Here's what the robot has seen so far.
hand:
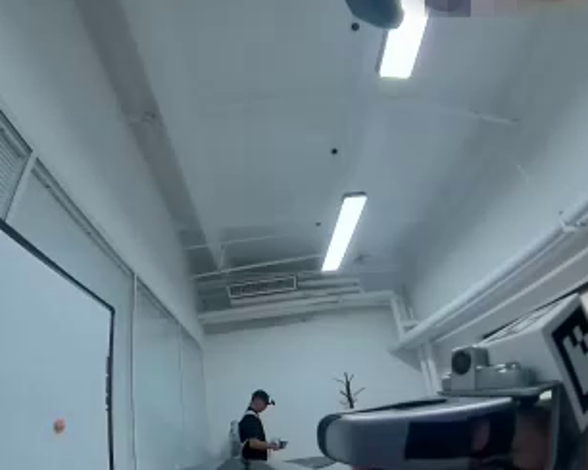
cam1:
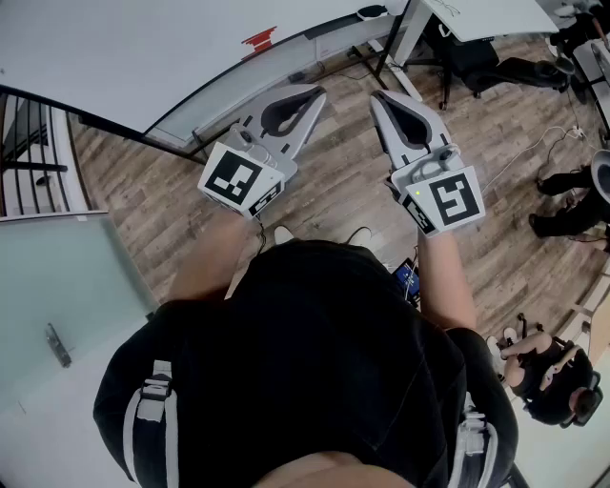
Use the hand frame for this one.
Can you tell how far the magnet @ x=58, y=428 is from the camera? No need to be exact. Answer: 0.4 m or so.
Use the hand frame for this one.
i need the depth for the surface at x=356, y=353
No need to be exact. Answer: It's about 4.1 m away.
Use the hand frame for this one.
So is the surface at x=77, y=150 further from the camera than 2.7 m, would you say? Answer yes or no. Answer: no
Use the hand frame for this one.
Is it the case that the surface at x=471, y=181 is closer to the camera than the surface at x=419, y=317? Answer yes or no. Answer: yes
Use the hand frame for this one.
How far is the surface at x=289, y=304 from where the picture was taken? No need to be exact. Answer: Looks like 4.0 m.
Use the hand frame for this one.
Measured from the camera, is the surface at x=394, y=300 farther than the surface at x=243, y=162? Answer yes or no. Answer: yes
